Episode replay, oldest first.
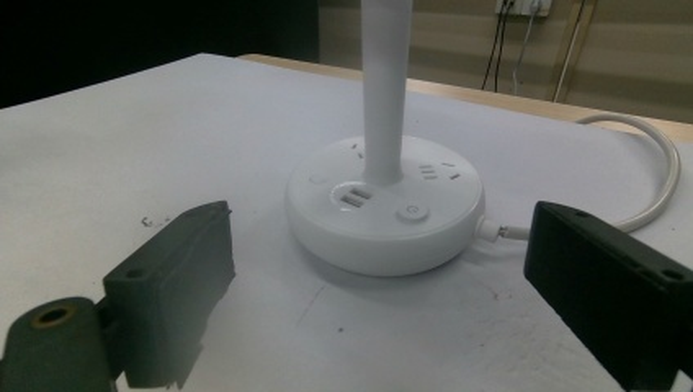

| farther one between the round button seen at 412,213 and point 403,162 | point 403,162 |
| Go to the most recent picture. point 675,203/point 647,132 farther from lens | point 647,132 |
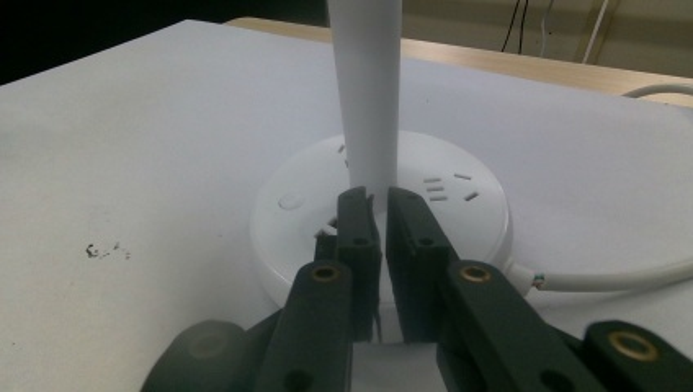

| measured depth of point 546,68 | 344 millimetres |
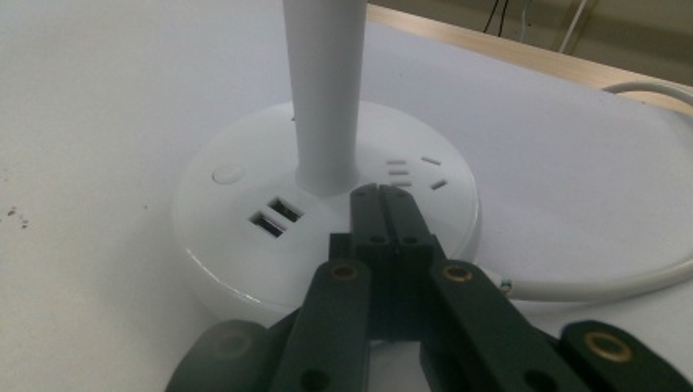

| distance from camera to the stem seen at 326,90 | 100 millimetres |
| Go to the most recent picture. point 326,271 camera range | 71 millimetres |
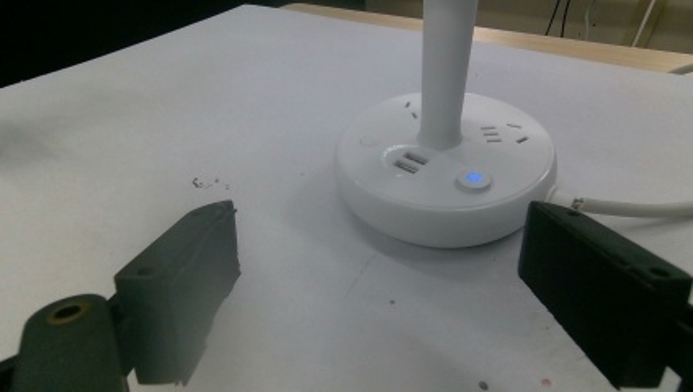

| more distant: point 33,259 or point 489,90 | point 489,90 |
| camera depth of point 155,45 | 479 millimetres |
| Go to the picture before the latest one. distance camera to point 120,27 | 307 millimetres |
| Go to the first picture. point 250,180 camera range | 271 millimetres |
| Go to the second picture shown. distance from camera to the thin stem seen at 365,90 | 117 millimetres |
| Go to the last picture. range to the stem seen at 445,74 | 160 millimetres |
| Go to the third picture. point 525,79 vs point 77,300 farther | point 525,79 |
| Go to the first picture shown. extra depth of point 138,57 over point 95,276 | 673 millimetres |
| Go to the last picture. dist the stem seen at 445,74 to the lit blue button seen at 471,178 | 49 millimetres |
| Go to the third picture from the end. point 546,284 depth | 131 millimetres |
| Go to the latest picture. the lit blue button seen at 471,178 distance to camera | 162 millimetres |
